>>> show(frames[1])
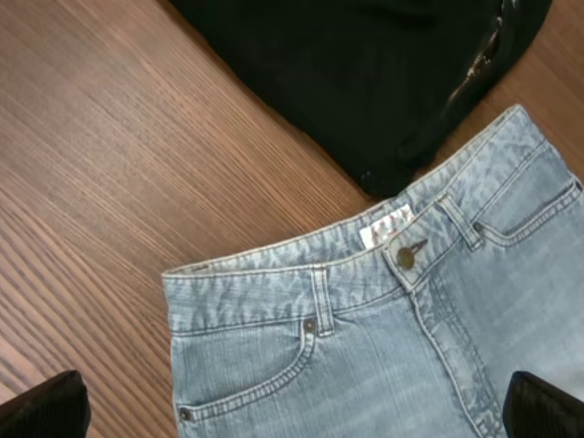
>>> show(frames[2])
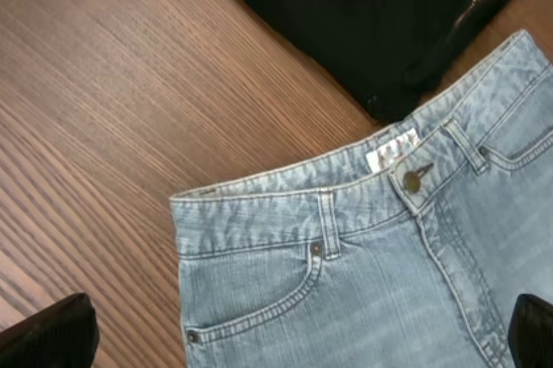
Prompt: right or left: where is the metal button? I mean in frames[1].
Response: Right

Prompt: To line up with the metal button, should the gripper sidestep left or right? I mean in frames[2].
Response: Right

